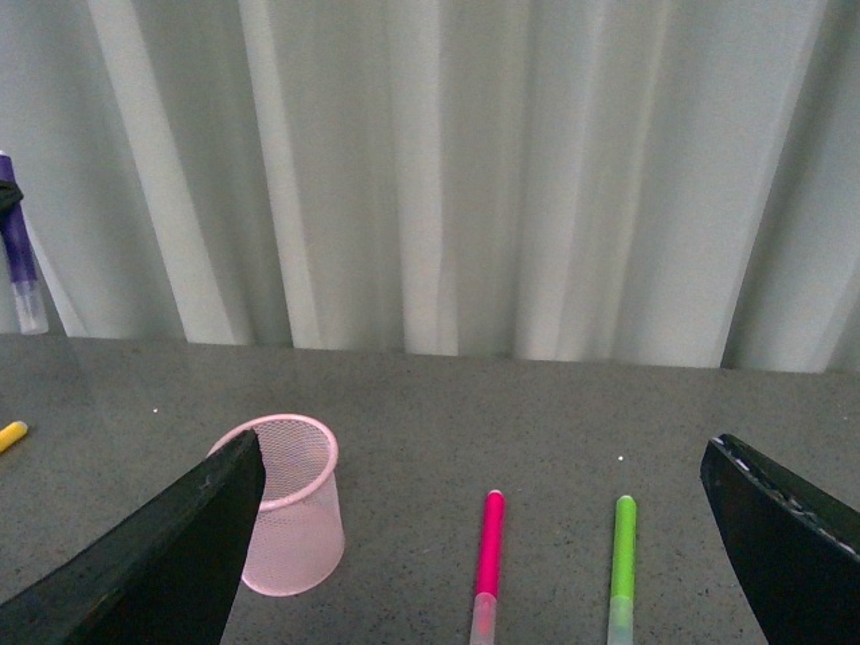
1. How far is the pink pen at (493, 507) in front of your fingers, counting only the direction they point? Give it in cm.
22.9
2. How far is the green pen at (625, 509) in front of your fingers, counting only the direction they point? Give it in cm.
22.2
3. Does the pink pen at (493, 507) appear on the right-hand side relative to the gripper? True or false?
true
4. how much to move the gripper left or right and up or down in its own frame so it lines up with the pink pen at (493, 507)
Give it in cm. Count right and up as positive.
[4.3, -27.4]
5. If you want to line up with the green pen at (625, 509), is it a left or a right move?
right
